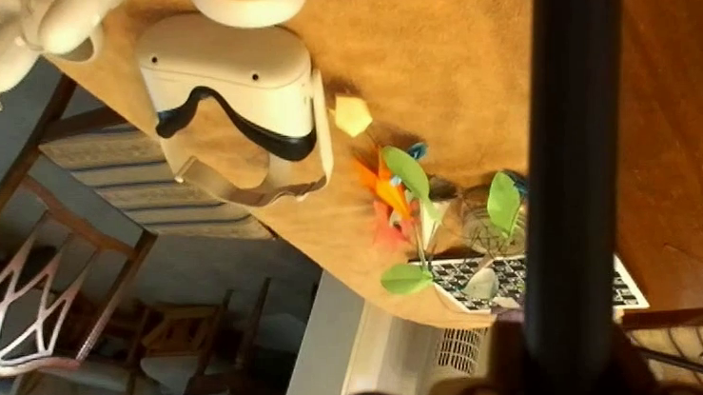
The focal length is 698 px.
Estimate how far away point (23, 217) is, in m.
2.71
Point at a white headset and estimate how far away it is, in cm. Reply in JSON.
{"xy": [232, 79], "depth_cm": 61.3}
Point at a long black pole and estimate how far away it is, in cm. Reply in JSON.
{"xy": [573, 166], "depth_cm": 13.5}
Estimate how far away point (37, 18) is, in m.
0.58
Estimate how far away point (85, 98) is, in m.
1.77
